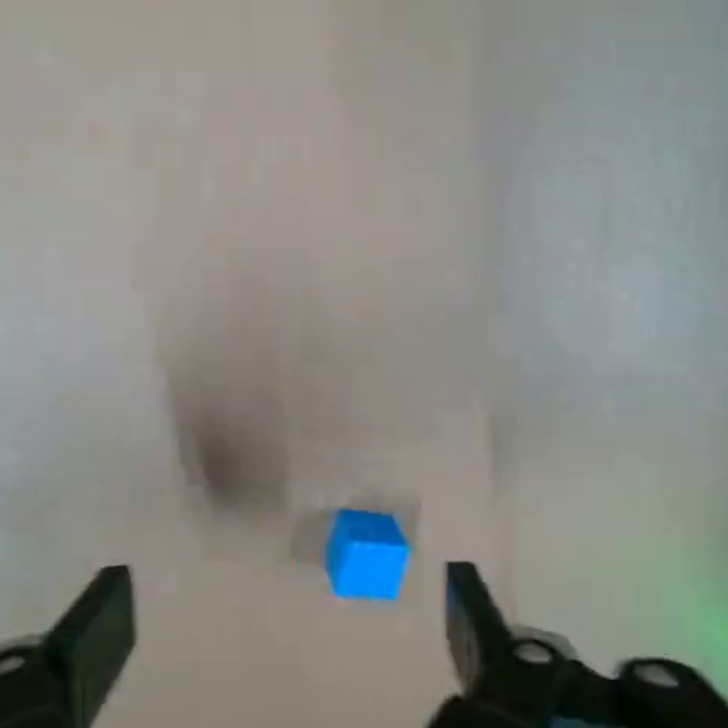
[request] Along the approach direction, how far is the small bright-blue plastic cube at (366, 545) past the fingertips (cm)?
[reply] I'd say 3.4 cm.
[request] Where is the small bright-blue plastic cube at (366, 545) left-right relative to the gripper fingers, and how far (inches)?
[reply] 0.8 in to the right or so.
